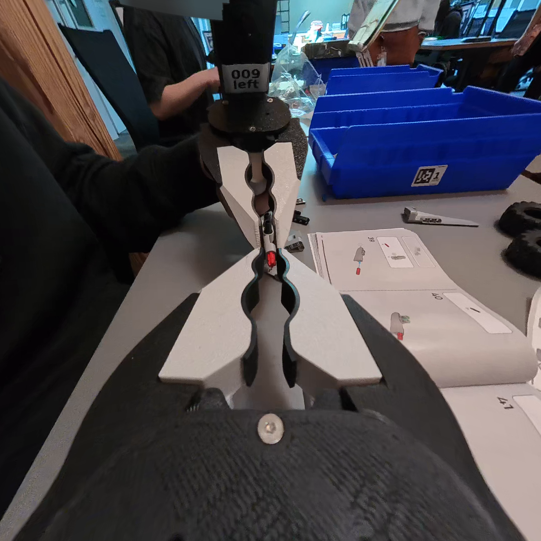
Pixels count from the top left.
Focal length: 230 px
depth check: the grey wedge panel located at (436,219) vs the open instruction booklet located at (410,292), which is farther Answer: The grey wedge panel
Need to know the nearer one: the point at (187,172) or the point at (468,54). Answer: The point at (187,172)
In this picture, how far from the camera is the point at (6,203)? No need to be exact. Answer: ~0.19 m
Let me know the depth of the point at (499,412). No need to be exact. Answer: ~0.15 m
